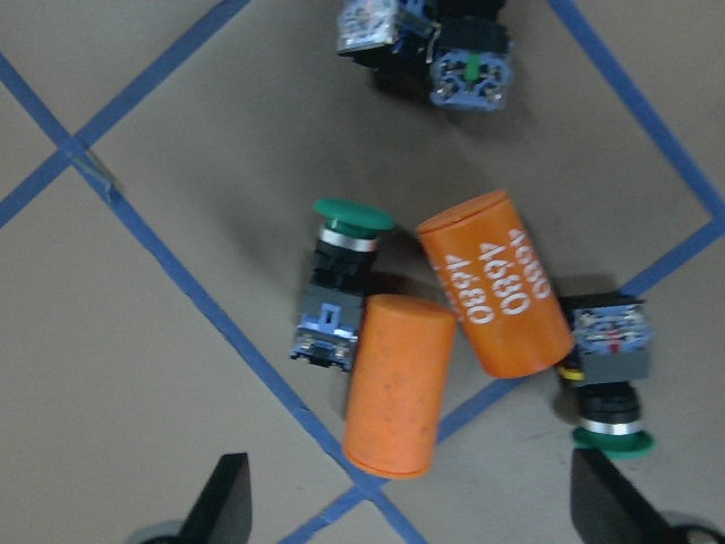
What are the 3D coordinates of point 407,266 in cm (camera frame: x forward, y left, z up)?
(25.3, -2.0, 0.3)

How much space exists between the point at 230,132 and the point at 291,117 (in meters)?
0.031

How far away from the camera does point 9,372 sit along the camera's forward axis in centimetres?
27.4

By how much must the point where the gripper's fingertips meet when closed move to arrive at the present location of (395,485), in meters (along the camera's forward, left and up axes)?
(0.110, -0.003, -0.051)

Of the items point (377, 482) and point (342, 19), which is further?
point (377, 482)

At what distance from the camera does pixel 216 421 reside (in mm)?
272

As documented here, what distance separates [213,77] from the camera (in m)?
0.248

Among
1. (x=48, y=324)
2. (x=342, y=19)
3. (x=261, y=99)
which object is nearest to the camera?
(x=342, y=19)

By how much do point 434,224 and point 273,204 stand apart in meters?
0.080

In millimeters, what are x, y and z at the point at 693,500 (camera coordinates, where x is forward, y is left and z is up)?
(258, -162, -112)

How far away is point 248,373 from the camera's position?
0.878ft

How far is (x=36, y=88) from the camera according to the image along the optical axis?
0.833 feet

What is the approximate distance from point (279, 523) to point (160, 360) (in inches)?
4.17

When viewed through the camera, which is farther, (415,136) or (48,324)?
(48,324)

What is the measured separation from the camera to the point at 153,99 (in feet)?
0.826

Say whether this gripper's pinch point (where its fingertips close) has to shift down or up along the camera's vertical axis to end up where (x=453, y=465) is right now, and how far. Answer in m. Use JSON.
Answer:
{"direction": "down", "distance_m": 0.040}

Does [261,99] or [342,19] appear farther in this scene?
[261,99]

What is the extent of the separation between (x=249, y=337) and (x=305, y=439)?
0.060m

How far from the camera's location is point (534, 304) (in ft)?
0.745

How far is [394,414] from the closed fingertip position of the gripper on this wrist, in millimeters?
76

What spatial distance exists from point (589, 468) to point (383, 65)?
0.180 meters

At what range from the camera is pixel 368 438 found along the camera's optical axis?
24.3 cm

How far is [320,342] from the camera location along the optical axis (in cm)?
24.4

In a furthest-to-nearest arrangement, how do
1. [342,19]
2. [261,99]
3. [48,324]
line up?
[48,324]
[261,99]
[342,19]

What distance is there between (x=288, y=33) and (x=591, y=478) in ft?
0.713

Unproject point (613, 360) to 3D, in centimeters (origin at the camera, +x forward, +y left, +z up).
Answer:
(24.1, -11.4, -4.0)

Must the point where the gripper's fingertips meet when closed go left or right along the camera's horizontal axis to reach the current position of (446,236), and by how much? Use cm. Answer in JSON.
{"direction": "right", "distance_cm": 2.3}
